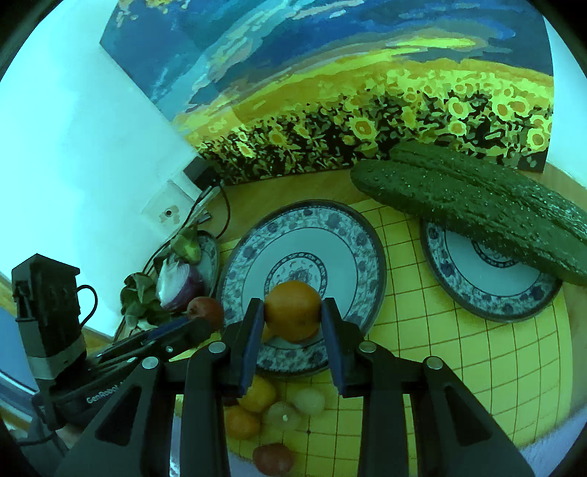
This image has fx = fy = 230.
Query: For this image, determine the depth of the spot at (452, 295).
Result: 12.8 centimetres
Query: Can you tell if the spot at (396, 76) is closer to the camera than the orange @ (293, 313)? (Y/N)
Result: N
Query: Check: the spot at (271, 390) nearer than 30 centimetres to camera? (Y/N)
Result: Y
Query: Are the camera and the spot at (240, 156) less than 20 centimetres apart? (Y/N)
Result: N
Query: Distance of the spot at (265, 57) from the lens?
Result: 16.6 centimetres
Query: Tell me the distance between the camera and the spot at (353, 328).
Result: 9.3 centimetres
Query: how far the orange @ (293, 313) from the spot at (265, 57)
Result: 23.2 centimetres
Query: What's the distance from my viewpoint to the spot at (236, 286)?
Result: 24.4 centimetres
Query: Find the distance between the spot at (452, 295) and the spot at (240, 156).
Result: 32.7 centimetres
